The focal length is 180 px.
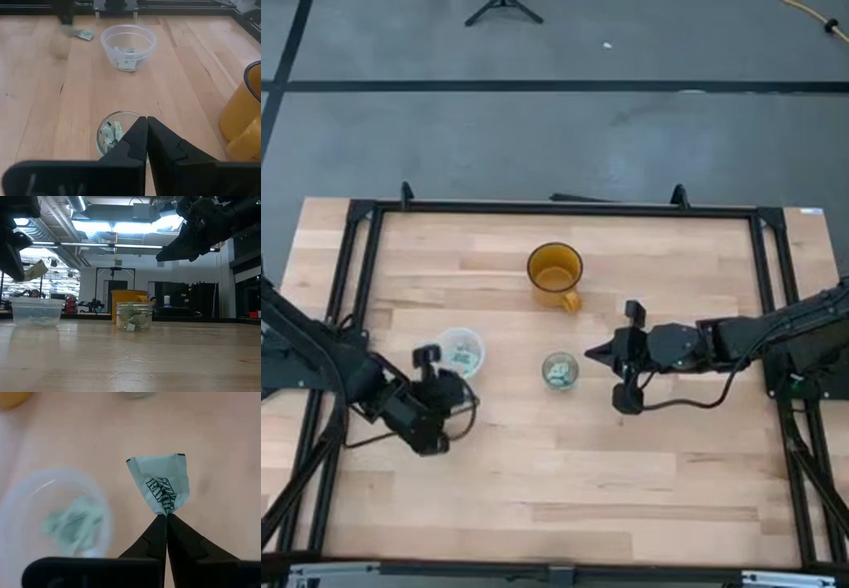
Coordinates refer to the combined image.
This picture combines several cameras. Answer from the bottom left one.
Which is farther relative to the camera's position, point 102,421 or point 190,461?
point 102,421

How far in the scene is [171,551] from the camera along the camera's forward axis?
3.37 inches

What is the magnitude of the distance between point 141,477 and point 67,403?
0.210 metres

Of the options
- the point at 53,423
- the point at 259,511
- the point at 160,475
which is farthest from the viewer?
the point at 53,423

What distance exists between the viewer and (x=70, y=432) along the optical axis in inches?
9.62

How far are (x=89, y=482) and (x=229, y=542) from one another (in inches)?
6.76

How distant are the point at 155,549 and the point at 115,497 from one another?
0.494ft

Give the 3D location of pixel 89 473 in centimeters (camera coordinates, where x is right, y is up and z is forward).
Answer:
(-5.0, 2.1, 22.4)

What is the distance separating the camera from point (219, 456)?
0.196 m

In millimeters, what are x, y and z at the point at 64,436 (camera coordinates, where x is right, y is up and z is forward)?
(-88, 71, 244)

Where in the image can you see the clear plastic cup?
[50, 519]

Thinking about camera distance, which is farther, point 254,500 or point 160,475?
point 254,500

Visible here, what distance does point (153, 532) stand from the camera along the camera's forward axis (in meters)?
0.077

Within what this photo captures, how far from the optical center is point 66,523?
0.212m

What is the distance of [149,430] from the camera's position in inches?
8.71

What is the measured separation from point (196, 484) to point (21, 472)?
0.226 metres

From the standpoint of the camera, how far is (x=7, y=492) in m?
0.241

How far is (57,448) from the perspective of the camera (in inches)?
9.54
